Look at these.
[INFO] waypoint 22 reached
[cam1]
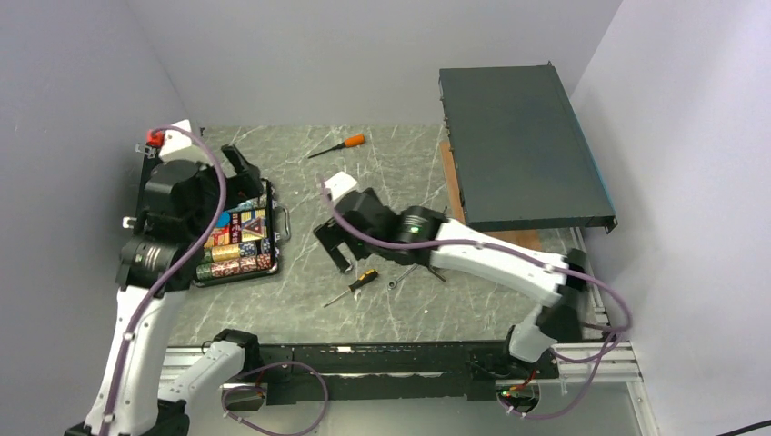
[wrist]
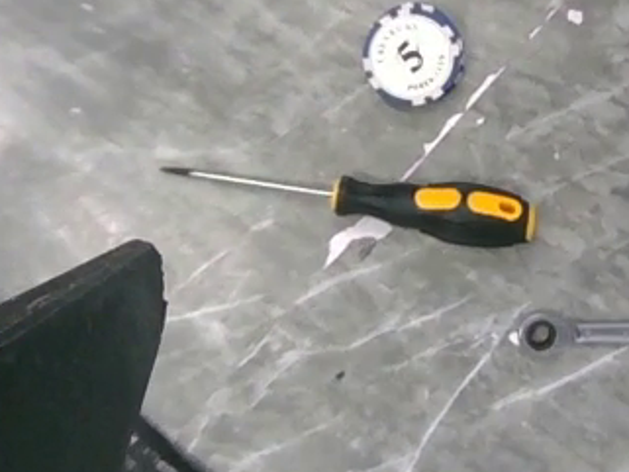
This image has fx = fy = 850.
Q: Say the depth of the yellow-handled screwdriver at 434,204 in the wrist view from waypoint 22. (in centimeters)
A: 34.5 cm.
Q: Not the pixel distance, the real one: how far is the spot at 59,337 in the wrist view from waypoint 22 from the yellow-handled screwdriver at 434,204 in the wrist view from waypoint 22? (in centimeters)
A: 24.3 cm.
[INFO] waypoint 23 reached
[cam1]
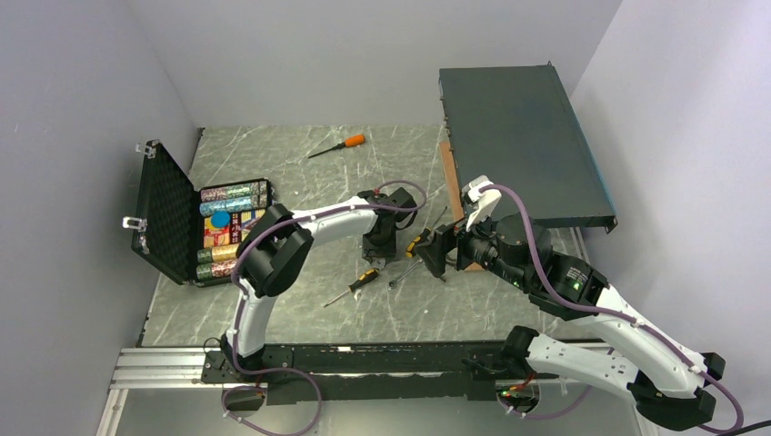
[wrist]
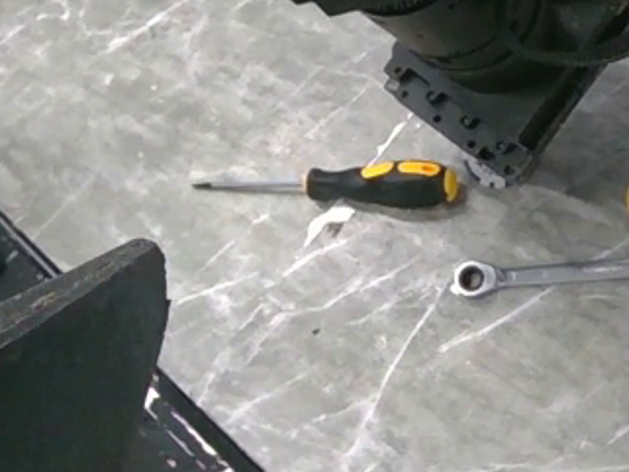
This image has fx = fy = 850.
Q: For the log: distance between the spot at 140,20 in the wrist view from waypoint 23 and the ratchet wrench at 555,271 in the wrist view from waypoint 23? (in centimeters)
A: 31.5 cm.
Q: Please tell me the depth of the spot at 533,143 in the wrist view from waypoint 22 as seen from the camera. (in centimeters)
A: 35.8 cm.
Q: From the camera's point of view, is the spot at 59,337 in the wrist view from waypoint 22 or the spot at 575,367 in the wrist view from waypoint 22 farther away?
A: The spot at 575,367 in the wrist view from waypoint 22.
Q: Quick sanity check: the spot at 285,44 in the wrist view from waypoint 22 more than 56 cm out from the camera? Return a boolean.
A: False
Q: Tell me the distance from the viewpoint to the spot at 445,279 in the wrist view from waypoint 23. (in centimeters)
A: 44.8 cm.
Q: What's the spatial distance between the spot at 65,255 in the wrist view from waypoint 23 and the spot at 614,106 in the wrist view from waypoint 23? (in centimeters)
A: 33.1 cm.
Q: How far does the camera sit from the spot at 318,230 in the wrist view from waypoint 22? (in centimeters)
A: 37.4 cm.
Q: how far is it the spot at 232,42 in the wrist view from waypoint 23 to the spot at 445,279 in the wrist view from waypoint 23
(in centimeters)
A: 20.6 cm.
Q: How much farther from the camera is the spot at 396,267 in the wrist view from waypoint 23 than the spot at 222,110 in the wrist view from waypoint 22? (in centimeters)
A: 8.7 cm.
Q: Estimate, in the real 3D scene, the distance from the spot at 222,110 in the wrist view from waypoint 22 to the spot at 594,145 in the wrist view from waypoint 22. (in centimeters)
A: 16.2 cm.
